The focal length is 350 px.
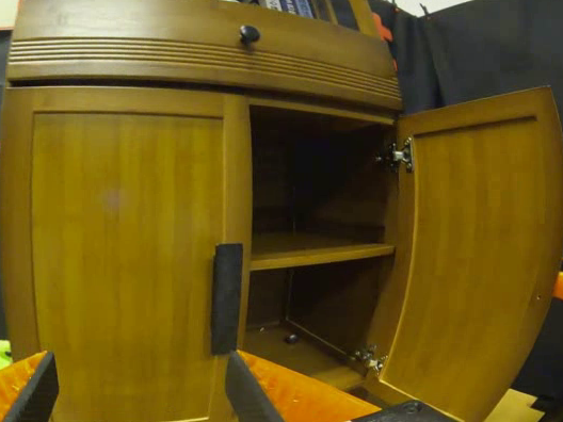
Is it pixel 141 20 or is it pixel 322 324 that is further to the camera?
pixel 322 324

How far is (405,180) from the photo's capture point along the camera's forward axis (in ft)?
1.70

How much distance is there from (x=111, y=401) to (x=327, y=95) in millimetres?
512

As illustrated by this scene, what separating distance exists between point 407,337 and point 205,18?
1.889 feet

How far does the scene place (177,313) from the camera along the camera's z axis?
1.149 ft

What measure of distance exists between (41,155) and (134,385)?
32.0 cm

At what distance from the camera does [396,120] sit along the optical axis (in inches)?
20.17

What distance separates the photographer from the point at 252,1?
642 mm

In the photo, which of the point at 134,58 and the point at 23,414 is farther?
the point at 134,58

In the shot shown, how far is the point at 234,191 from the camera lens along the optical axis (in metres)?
0.38

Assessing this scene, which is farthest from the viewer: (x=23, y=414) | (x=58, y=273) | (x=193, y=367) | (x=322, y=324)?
(x=322, y=324)

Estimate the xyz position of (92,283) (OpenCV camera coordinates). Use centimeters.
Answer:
(-18.6, 8.8, 29.9)

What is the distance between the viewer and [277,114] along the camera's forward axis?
1.438 feet

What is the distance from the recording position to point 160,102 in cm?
31.9

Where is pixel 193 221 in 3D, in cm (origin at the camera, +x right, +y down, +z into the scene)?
(-9.3, 1.2, 35.3)

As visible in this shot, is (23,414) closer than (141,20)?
Yes

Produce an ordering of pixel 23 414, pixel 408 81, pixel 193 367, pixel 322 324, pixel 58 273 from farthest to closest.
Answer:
pixel 408 81
pixel 322 324
pixel 193 367
pixel 58 273
pixel 23 414

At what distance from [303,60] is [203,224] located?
10.56 inches

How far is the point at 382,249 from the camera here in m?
0.53

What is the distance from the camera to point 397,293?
528mm

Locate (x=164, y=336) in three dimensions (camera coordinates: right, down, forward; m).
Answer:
(-0.120, 0.162, 0.345)

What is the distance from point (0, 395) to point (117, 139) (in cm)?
29.0

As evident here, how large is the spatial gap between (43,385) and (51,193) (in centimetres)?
24.2
